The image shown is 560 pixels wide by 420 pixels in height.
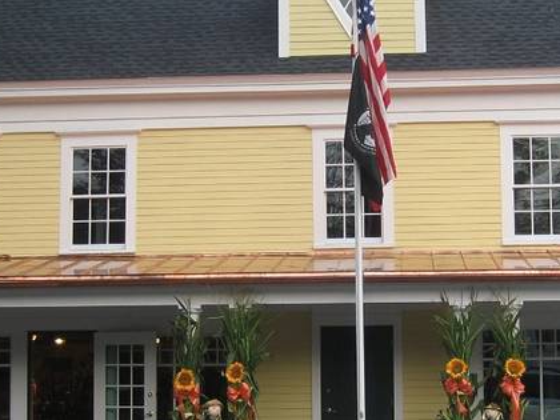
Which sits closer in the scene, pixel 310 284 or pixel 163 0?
pixel 310 284

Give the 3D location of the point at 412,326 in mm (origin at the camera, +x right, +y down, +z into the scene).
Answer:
(1948, 1703, 17043)

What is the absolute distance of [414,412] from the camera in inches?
667

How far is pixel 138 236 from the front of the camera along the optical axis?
17.9m

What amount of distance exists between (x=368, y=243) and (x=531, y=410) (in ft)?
11.2

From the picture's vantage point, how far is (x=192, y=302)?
15183 mm

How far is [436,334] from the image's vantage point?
16991 millimetres

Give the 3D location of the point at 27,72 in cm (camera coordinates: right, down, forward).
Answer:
(-391, -213, 1837)

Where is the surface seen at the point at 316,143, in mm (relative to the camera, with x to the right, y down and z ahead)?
(559, -1010, 17695)

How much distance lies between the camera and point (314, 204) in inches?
693

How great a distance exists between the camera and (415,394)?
1695 centimetres

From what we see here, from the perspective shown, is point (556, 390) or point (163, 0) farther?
point (163, 0)

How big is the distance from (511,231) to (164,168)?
17.5 ft

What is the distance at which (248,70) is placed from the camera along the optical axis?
18.0 metres

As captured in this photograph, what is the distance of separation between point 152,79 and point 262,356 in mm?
5073

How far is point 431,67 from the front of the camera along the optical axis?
57.3ft

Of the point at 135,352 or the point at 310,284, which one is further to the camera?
the point at 135,352

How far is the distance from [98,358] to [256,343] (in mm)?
3268

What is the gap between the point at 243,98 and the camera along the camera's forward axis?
17.9 m

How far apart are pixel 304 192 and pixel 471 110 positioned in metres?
2.80

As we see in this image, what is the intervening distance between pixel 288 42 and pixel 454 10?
9.45 ft
